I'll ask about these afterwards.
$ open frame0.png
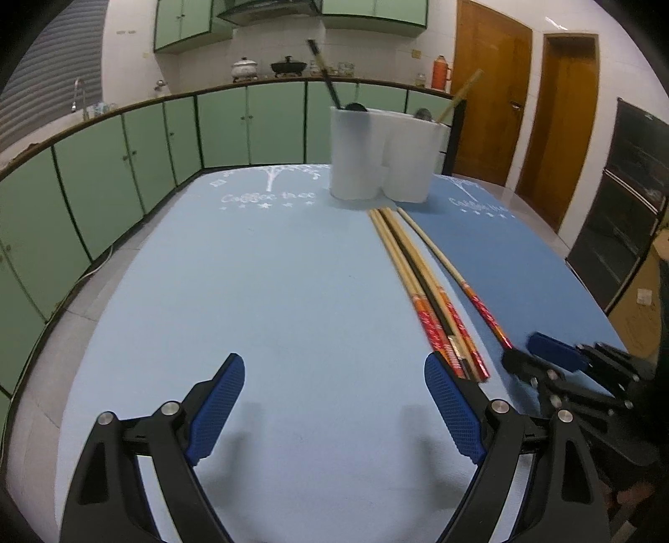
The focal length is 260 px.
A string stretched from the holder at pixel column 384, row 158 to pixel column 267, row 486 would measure 35cm.
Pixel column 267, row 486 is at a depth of 10cm.
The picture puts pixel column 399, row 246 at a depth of 25cm.
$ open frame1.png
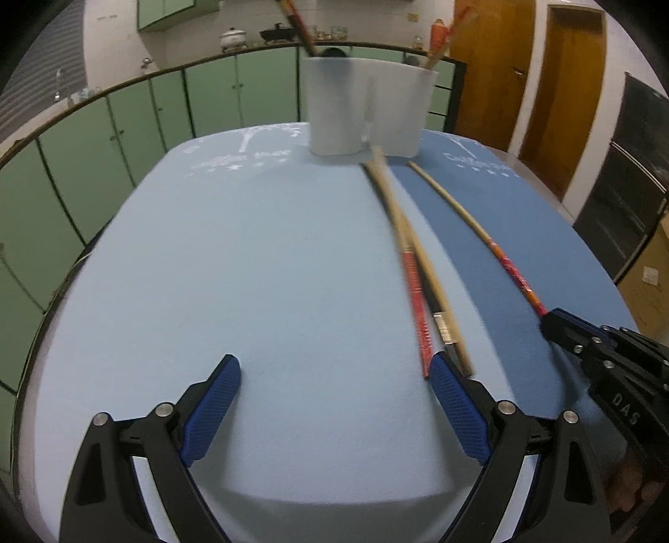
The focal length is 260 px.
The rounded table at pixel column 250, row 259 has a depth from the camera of 16cm.
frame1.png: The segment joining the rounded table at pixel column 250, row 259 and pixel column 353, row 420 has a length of 12cm.
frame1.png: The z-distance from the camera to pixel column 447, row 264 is 17cm.
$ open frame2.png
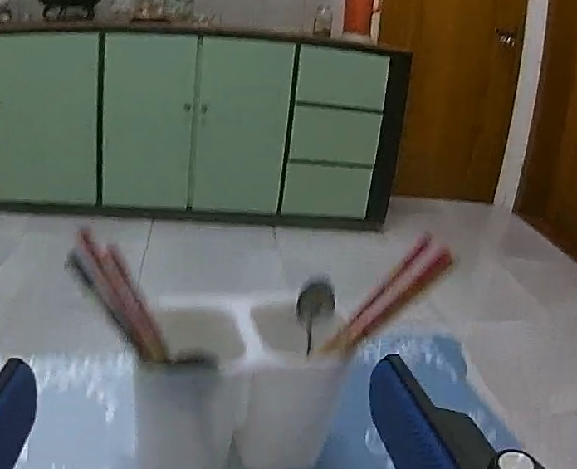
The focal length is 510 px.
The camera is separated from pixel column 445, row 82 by 253cm.
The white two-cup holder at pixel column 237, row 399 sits 31cm from the camera.
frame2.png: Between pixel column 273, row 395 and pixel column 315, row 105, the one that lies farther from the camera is pixel column 315, row 105.
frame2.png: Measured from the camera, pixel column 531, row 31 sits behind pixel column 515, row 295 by 62cm.
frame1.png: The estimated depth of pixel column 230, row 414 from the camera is 10cm.
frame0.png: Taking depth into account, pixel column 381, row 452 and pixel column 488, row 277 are 20cm apart.
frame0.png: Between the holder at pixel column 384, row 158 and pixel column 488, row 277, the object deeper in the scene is the holder at pixel column 384, row 158.
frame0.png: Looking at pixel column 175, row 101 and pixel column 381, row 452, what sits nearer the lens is pixel column 381, row 452.
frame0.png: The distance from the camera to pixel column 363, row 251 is 24cm.
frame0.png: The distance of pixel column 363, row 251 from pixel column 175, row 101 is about 202cm.
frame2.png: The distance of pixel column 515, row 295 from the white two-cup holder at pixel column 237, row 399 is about 178cm.
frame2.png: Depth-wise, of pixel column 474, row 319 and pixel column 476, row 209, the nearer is pixel column 474, row 319.
